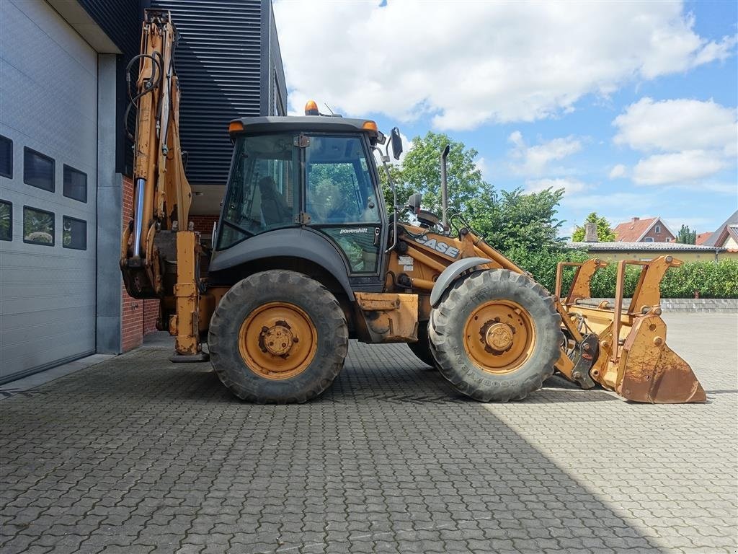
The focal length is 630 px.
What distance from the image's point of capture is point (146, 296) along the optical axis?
6.83m

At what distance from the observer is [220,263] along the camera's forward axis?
6648mm

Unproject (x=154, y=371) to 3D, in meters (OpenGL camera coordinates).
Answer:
(-2.93, -1.28, -8.65)

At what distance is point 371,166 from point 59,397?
13.5ft

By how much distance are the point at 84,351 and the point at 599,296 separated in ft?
66.5

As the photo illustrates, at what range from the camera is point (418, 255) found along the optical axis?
7.26 meters

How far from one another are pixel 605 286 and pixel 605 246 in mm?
19874

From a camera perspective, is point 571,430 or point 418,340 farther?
point 418,340

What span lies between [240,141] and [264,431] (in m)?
3.23

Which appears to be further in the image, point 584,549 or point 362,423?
point 362,423

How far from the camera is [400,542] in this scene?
318 cm

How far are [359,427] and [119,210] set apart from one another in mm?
6440

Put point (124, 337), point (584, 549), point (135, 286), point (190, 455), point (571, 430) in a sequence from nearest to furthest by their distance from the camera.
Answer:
point (584, 549) < point (190, 455) < point (571, 430) < point (135, 286) < point (124, 337)

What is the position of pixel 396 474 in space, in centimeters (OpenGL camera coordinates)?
(19, -132, -425)

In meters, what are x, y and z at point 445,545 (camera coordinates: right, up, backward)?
(0.38, -1.33, -3.15)

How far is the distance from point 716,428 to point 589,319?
213 cm

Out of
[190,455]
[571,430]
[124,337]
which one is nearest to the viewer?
[190,455]

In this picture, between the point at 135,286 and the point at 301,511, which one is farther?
the point at 135,286

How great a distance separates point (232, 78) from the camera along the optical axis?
1190cm

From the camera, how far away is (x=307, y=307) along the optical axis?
637 centimetres

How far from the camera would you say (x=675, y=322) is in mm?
19500

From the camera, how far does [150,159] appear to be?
6781 mm

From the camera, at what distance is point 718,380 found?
8445 mm
